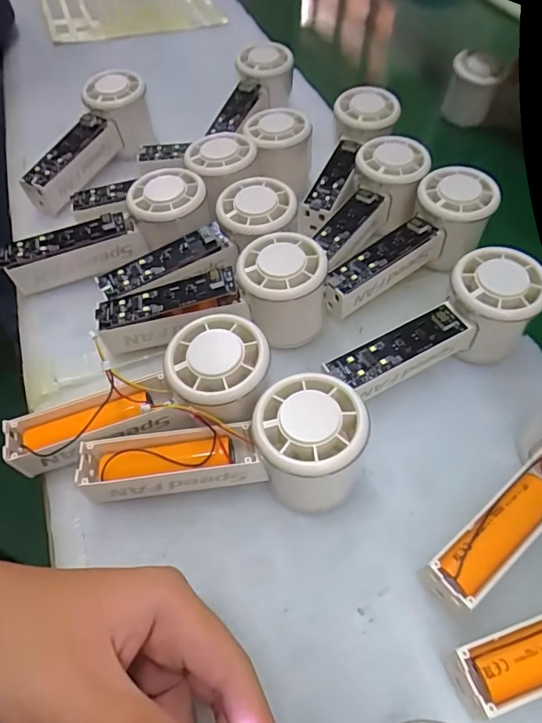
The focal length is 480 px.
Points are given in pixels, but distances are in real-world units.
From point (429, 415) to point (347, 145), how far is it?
0.846ft

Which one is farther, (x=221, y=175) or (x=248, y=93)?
(x=248, y=93)

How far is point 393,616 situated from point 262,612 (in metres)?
0.07

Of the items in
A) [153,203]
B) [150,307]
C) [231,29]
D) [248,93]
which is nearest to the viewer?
[150,307]

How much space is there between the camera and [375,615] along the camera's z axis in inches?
9.40

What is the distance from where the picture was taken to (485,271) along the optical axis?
301mm

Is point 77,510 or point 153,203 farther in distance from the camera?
point 153,203

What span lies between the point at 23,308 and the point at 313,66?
3.459ft

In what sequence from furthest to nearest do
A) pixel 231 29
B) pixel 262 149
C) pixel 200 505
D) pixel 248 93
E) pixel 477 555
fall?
pixel 231 29
pixel 248 93
pixel 262 149
pixel 200 505
pixel 477 555

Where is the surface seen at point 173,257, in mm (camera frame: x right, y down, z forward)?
(-69, -73, 334)

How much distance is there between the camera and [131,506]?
0.27m

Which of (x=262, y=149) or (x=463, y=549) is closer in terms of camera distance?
(x=463, y=549)

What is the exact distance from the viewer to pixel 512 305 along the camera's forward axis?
0.949ft

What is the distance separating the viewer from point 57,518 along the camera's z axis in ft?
0.88

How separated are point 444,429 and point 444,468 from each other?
0.087 feet

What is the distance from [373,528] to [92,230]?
275 mm

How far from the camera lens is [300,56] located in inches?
42.38

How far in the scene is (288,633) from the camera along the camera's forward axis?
0.769 ft

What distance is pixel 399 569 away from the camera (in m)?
0.25

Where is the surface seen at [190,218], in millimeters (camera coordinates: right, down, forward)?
(-57, -101, 336)

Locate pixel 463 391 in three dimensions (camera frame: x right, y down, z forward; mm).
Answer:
(129, 20, 319)

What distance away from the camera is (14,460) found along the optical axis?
0.26 m

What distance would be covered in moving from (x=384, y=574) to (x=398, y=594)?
11mm
